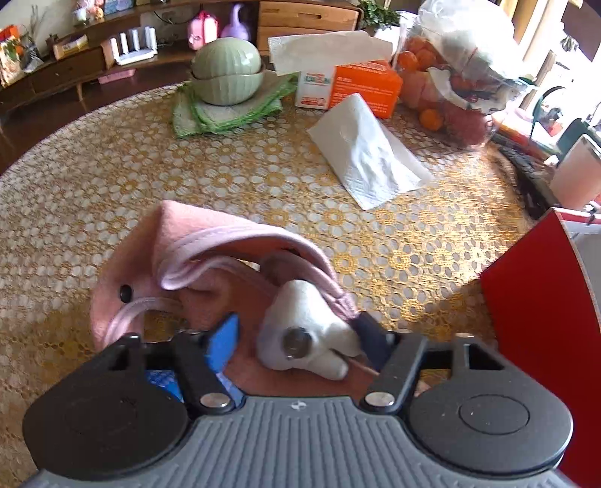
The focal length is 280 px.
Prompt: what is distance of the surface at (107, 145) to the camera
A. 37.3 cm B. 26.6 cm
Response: B.

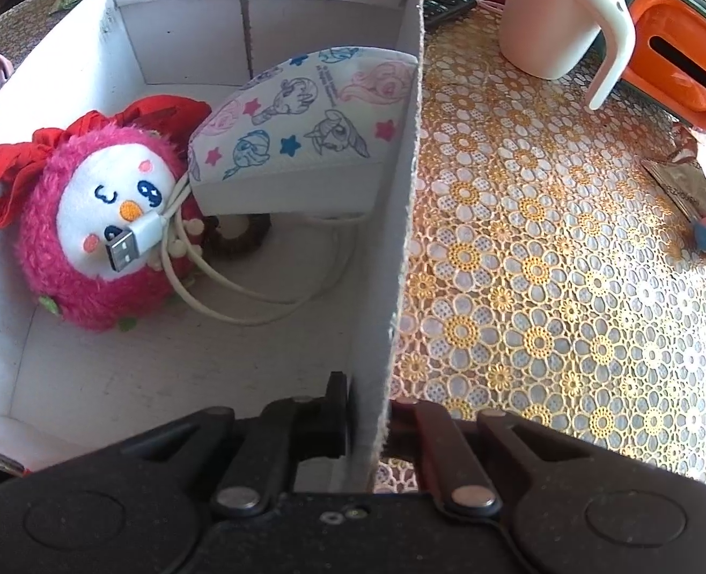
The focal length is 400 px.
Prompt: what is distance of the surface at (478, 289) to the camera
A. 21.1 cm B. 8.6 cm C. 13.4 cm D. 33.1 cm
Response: A.

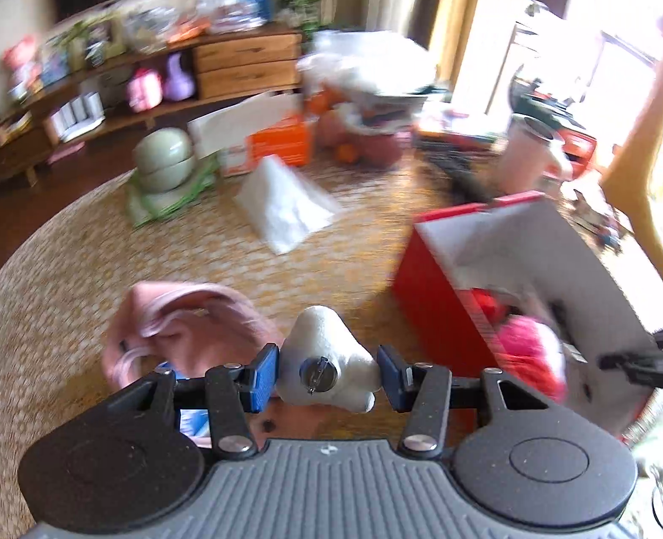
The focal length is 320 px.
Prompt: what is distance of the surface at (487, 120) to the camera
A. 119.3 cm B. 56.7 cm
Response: B.

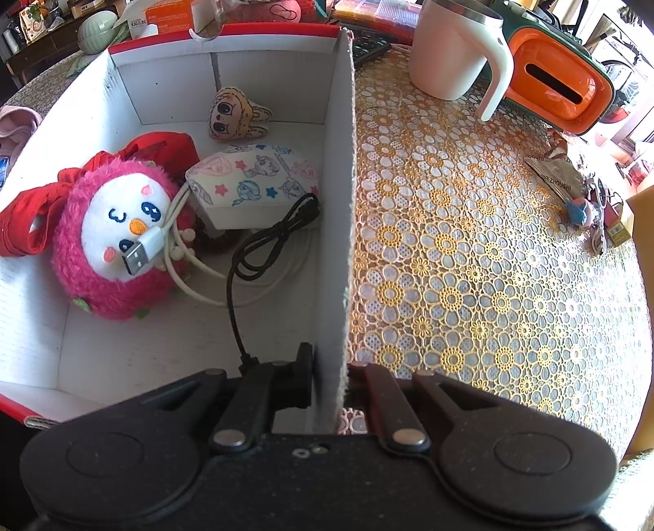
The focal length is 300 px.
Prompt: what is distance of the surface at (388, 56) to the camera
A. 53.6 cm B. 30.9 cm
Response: B.

